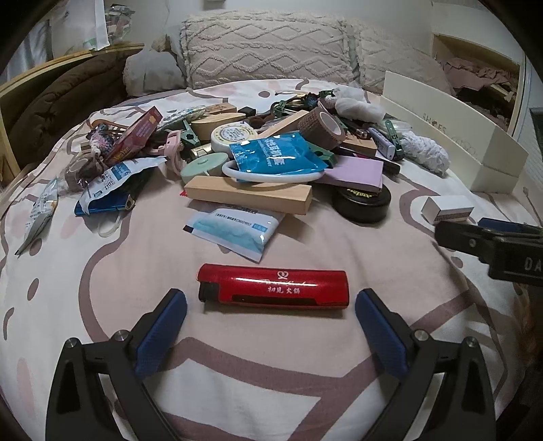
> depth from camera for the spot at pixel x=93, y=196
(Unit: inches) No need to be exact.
5 in
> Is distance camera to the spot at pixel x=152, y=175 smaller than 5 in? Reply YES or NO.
NO
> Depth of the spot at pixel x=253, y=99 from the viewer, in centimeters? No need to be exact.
37 cm
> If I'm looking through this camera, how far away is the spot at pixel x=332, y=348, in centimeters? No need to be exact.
8 cm
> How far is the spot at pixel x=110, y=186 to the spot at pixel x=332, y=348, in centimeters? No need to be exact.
20 cm
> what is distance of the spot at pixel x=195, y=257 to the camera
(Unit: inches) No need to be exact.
5 in
